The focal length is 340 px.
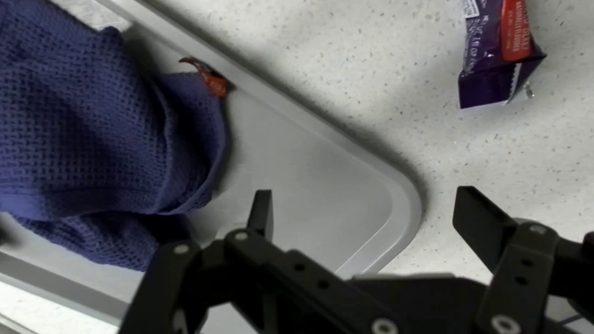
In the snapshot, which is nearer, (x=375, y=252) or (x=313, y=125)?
(x=313, y=125)

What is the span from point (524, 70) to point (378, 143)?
101mm

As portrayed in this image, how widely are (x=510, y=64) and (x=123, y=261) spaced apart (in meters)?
0.28

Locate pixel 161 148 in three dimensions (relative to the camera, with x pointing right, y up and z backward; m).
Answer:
(-0.092, 0.010, -0.225)

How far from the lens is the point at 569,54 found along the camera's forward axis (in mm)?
222

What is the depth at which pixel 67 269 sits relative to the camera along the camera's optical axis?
1.080 ft

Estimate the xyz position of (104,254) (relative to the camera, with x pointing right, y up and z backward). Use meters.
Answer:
(-0.135, -0.063, -0.234)

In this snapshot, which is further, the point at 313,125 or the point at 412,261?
the point at 412,261

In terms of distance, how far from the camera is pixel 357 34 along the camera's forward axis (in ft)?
0.72

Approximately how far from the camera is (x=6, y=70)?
0.20m

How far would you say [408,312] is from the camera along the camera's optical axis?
0.08m

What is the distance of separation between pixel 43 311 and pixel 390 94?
42.2 cm

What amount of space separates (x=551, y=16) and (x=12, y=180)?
0.35 m

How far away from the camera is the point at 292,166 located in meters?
0.27

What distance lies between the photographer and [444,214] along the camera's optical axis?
0.949ft

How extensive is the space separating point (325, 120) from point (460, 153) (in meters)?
0.11

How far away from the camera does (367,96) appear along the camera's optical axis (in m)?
0.24

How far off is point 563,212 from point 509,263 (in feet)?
0.84

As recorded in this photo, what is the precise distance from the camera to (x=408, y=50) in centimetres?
22.3

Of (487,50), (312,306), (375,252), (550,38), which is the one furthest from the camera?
(375,252)

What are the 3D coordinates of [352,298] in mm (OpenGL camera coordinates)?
(12, -31, -77)

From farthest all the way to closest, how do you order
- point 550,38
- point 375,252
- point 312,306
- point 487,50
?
1. point 375,252
2. point 550,38
3. point 487,50
4. point 312,306
